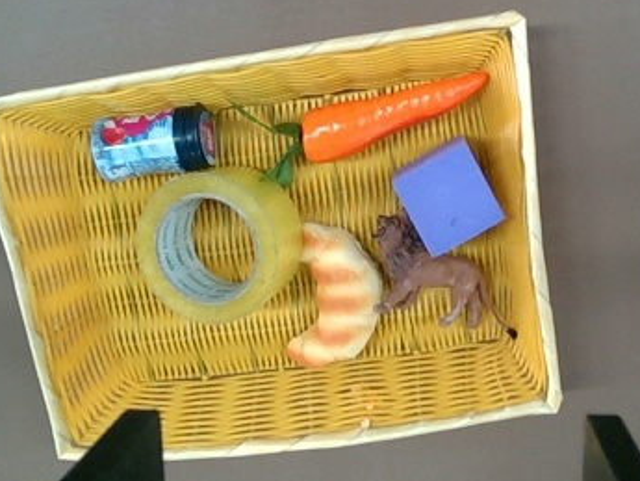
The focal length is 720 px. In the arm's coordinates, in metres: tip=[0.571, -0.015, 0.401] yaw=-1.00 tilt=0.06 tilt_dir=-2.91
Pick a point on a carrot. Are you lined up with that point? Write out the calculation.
Carrot: pixel (342, 129)
Spot straight below the gripper: (415, 172)
Offset right in the image ≈ -0.052 m
Offset up in the image ≈ 0.030 m
Image right, in the arm's axes = (cos(yaw), sin(yaw)) = (cos(-1.00), sin(-1.00)) = (0.540, -0.841)
Image up, in the arm's axes = (-sin(yaw), cos(yaw)) = (0.841, 0.540)
Move = offset right × image right + offset up × image up = -0.052 × (0.540, -0.841) + 0.030 × (0.841, 0.540) = (-0.003, 0.060) m
New position = tip + move = (0.571, -0.015) + (-0.003, 0.060) = (0.568, 0.045) m
Distance to move = √((-0.003)² + 0.060²) = 0.060 m
Lined up (within 0.02 m)? 0.060 ≥ 0.02, so no
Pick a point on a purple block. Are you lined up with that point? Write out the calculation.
Purple block: pixel (446, 194)
Spot straight below the gripper: (415, 172)
Offset right in the image ≈ 0.021 m
Offset up in the image ≈ -0.015 m
Image right, in the arm's axes = (cos(yaw), sin(yaw)) = (cos(-1.00), sin(-1.00)) = (0.540, -0.841)
Image up, in the arm's axes = (-sin(yaw), cos(yaw)) = (0.841, 0.540)
Move = offset right × image right + offset up × image up = 0.021 × (0.540, -0.841) + (-0.015) × (0.841, 0.540) = (-0.001, -0.026) m
New position = tip + move = (0.571, -0.015) + (-0.001, -0.026) = (0.570, -0.041) m
Distance to move = √((-0.001)² + (-0.026)²) = 0.026 m
Lined up (within 0.02 m)? 0.026 ≥ 0.02, so no
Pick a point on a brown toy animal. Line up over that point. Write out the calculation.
Brown toy animal: pixel (412, 268)
Spot straight below the gripper: (415, 172)
Offset right in the image ≈ -0.004 m
Offset up in the image ≈ -0.076 m
Image right, in the arm's axes = (cos(yaw), sin(yaw)) = (cos(-1.00), sin(-1.00)) = (0.540, -0.841)
Image up, in the arm's axes = (-sin(yaw), cos(yaw)) = (0.841, 0.540)
Move = offset right × image right + offset up × image up = -0.004 × (0.540, -0.841) + (-0.076) × (0.841, 0.540) = (-0.066, -0.038) m
New position = tip + move = (0.571, -0.015) + (-0.066, -0.038) = (0.505, -0.053) m
Distance to move = √((-0.066)² + (-0.038)²) = 0.076 m
Lined up already (within 0.02 m)? 0.076 ≥ 0.02, so no
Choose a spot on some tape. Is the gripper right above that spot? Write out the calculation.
Tape: pixel (177, 273)
Spot straight below the gripper: (415, 172)
Offset right in the image ≈ -0.180 m
Offset up in the image ≈ -0.076 m
Image right, in the arm's axes = (cos(yaw), sin(yaw)) = (cos(-1.00), sin(-1.00)) = (0.540, -0.841)
Image up, in the arm's axes = (-sin(yaw), cos(yaw)) = (0.841, 0.540)
Move = offset right × image right + offset up × image up = -0.180 × (0.540, -0.841) + (-0.076) × (0.841, 0.540) = (-0.161, 0.110) m
New position = tip + move = (0.571, -0.015) + (-0.161, 0.110) = (0.410, 0.095) m
Distance to move = √((-0.161)² + 0.110²) = 0.195 m
Lined up (within 0.02 m)? 0.195 ≥ 0.02, so no
